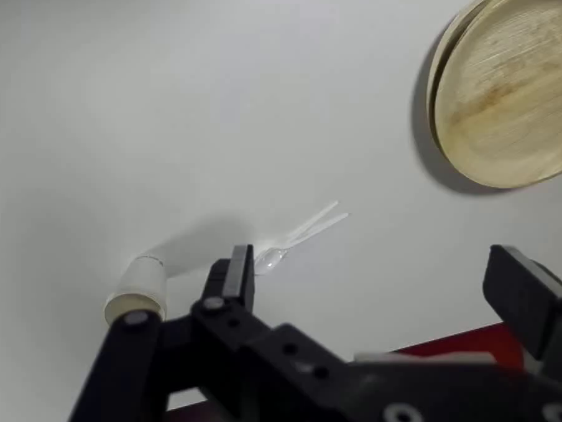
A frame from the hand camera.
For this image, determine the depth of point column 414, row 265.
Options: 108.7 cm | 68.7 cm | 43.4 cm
68.7 cm
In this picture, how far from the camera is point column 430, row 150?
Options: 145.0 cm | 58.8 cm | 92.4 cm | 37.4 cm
58.8 cm
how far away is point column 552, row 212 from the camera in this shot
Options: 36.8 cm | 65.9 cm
65.9 cm
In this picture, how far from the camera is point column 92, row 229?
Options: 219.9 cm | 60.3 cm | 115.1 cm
60.3 cm
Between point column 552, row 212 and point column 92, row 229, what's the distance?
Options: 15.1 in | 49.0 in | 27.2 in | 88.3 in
27.2 in
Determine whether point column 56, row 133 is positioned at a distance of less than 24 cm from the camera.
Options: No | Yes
No
